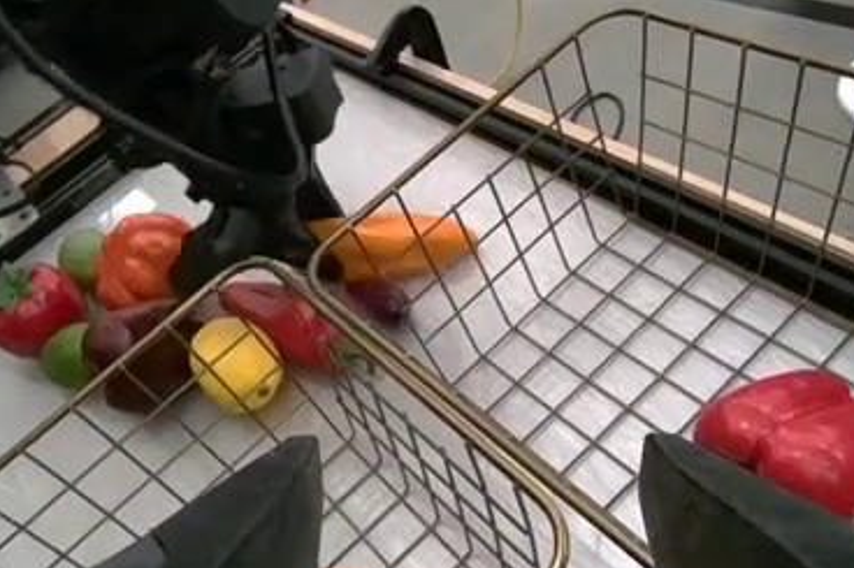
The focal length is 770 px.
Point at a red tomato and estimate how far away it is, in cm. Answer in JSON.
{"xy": [29, 300], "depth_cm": 53.4}
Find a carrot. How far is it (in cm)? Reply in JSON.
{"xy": [381, 253], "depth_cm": 47.7}
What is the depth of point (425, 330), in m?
0.47
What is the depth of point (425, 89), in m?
0.61
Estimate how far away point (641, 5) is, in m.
2.05
